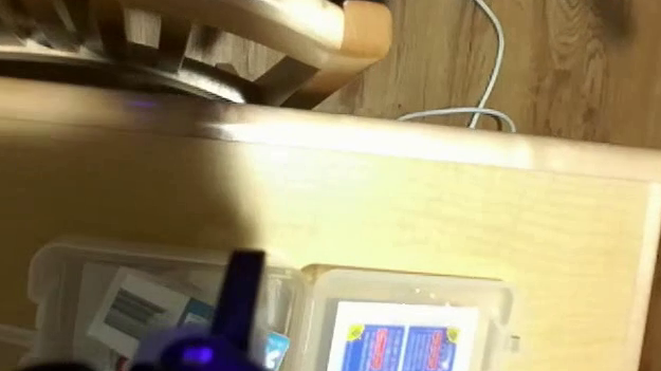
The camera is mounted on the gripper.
**Question:** distance from camera to point column 462, row 314? [cm] Reply in plain English.
**Answer:** Depth: 59.0 centimeters.

**Question:** Which lies at a shorter distance from the camera: point column 38, row 294 or point column 540, row 332? Reply in plain English.
**Answer:** Should be point column 38, row 294.

**Question:** Check if point column 388, row 24 is closer to camera than point column 517, row 152.
**Answer:** yes

